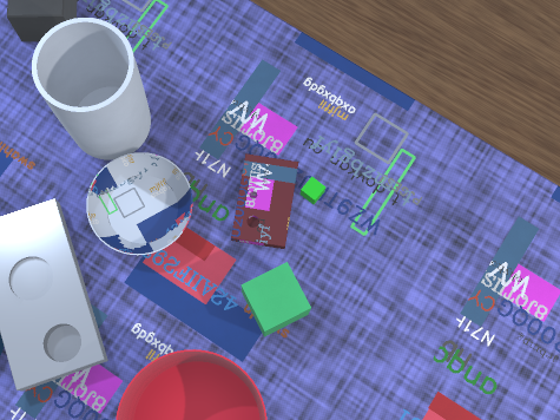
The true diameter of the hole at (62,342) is 3.3 centimetres.
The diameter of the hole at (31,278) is 4.0 centimetres.
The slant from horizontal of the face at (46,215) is 0 deg.
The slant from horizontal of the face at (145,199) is 0 deg.
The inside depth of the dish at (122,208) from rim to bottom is 2.1 centimetres.
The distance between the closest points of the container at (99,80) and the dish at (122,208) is 0.6 centimetres.
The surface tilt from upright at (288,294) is 90 deg.
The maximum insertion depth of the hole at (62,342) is 1.4 centimetres.
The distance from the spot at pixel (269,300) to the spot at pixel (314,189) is 11.9 centimetres.
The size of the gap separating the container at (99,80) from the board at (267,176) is 9.6 centimetres.
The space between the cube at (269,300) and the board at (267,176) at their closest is 2.1 centimetres.
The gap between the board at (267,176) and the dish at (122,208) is 4.0 centimetres.
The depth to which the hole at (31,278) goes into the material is 0.4 centimetres.
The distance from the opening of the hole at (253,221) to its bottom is 0.6 centimetres.
